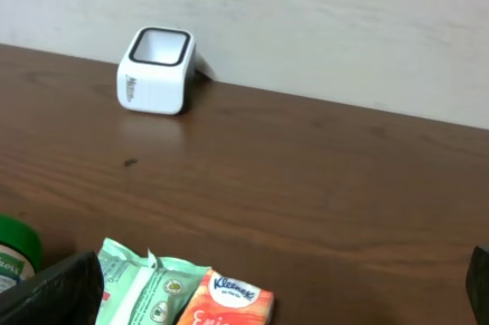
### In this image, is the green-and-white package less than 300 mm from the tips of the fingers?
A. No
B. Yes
B

